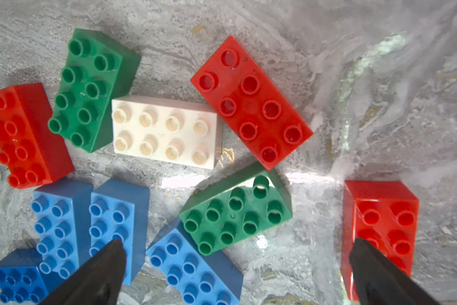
(1) What is the remaining forward travel for the fingers to reach the joined light-blue block @ (120, 199)? (Unit: centimeters)
Solution: 5.2
(2) What lateral offset separates the joined light-blue block @ (120, 199) from the gripper's fingertips? (Unit: centimeters)
Solution: left by 7.6
